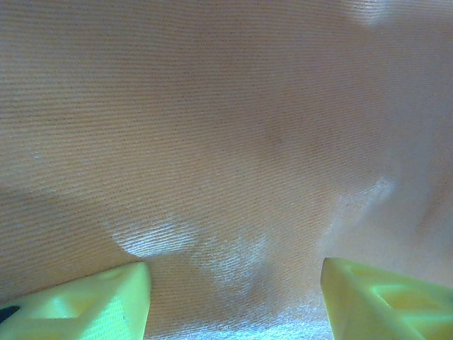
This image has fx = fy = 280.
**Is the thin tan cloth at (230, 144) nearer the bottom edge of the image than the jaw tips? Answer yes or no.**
no

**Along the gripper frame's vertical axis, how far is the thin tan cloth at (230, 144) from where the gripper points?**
4.0 centimeters up

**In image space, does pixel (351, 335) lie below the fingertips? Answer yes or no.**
yes

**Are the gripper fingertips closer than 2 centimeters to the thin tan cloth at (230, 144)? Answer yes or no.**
no

